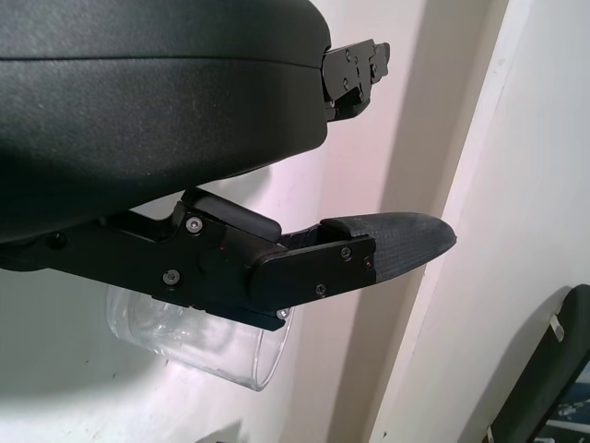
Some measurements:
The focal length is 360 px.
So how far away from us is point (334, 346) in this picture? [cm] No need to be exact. roughly 77 cm
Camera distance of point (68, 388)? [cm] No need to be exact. roughly 16 cm
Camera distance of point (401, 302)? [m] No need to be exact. roughly 0.67 m
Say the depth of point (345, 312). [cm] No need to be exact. roughly 73 cm
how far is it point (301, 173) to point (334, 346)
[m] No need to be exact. roughly 0.47 m
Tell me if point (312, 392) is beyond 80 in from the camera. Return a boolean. false
